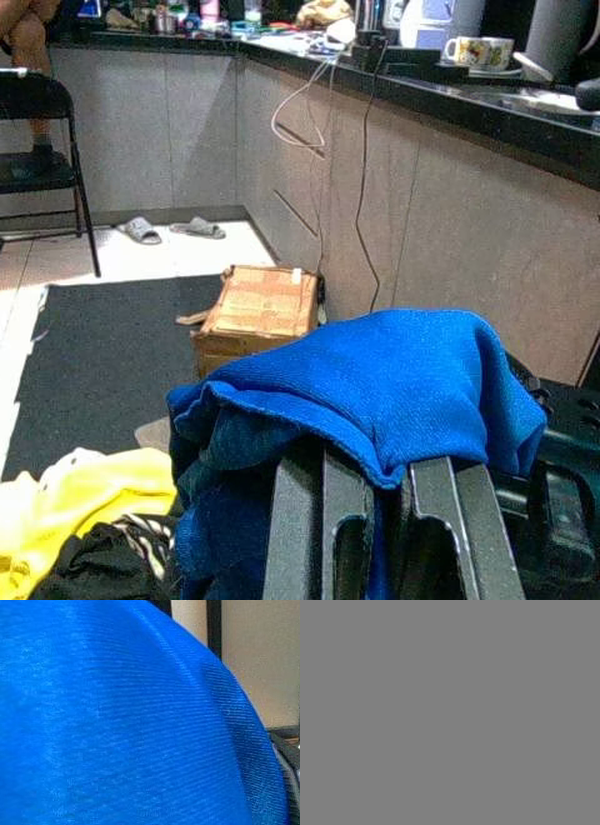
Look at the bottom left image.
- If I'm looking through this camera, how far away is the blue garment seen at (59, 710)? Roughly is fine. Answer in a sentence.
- In camera coordinates, the blue garment seen at (59, 710) has a depth of 0.06 m.
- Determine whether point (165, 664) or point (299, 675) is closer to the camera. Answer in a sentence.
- In this photo, of point (165, 664) and point (299, 675), the one closer to the camera is point (165, 664).
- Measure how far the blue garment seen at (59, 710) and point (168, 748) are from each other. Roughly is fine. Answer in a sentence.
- The straight-line distance between the blue garment seen at (59, 710) and point (168, 748) is 0.02 m.
